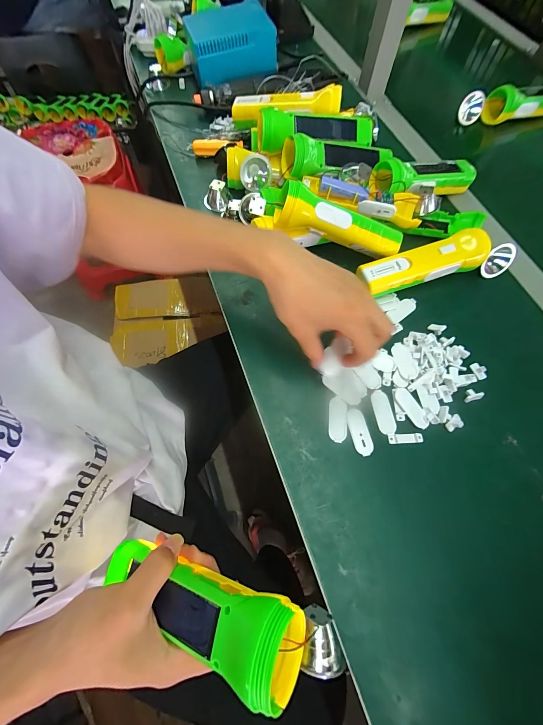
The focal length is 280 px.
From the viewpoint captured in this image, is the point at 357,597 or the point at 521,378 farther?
the point at 521,378

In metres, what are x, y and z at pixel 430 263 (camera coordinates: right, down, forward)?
(0.200, -0.124, 0.357)

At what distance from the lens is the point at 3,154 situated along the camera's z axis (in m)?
0.22

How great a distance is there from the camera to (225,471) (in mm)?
992

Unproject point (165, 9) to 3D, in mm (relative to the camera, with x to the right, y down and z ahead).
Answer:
(-226, -753, 607)

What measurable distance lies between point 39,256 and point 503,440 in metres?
0.49

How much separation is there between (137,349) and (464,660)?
3.029 ft

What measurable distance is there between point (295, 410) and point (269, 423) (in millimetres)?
33

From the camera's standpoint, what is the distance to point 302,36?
2.140 feet

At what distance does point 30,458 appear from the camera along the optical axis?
0.695 feet

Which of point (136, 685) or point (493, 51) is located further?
point (493, 51)

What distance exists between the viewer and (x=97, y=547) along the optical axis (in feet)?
0.95

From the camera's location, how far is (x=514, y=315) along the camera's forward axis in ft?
1.24

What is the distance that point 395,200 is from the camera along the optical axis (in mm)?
376

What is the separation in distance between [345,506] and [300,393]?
0.403ft

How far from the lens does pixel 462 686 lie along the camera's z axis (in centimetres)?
23.7

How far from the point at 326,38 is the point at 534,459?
0.93 m

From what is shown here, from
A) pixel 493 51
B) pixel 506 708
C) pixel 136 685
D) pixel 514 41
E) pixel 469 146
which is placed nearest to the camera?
pixel 136 685

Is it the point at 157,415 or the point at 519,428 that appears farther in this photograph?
the point at 157,415

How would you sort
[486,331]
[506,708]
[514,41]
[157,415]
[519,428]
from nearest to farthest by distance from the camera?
[506,708], [519,428], [486,331], [157,415], [514,41]

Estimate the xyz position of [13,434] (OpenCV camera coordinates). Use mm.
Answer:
(-179, 50, 197)

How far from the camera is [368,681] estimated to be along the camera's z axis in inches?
9.22

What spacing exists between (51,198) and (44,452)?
217mm
